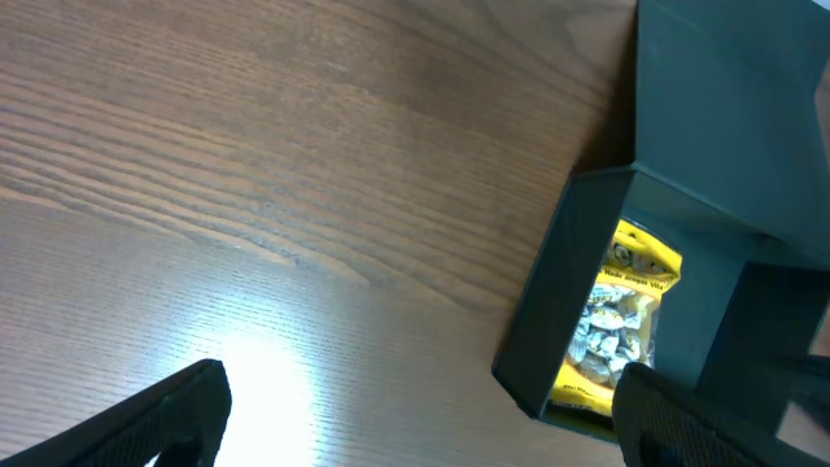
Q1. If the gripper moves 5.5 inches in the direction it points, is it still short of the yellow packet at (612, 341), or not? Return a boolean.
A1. true

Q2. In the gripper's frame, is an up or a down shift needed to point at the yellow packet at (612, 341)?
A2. down

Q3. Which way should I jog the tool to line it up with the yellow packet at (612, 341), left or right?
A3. right

